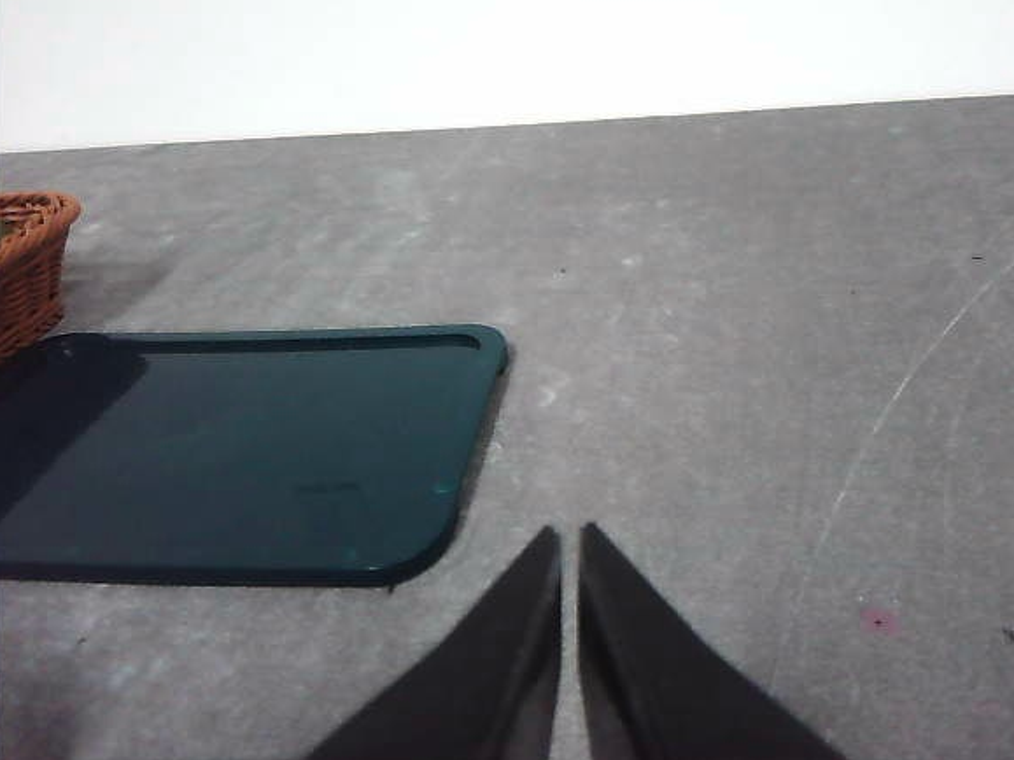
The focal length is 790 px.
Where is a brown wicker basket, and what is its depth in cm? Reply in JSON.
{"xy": [28, 254], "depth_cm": 41.6}
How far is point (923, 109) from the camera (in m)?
0.635
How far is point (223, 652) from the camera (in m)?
0.256
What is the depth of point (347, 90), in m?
0.708
